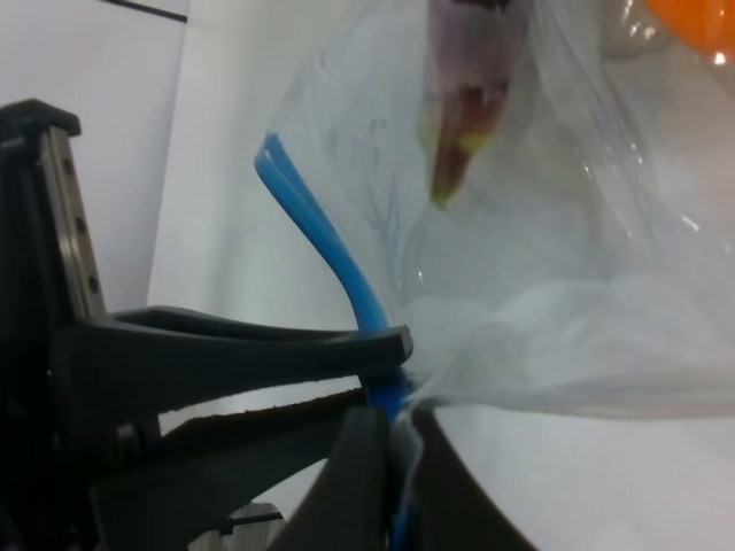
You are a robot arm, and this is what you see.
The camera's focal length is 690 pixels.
- the point at (x=250, y=85) distance to camera: 572mm
- depth of the point at (x=549, y=319): 263mm
- shallower of the point at (x=319, y=71) and the point at (x=374, y=276): the point at (x=374, y=276)
- less depth (the point at (x=391, y=235) vs the point at (x=180, y=75)): the point at (x=391, y=235)
- the point at (x=391, y=235) / the point at (x=374, y=276) distance: 23mm
- the point at (x=546, y=514) distance from lens: 257mm
- the point at (x=546, y=514) to the point at (x=549, y=319) dist: 72mm
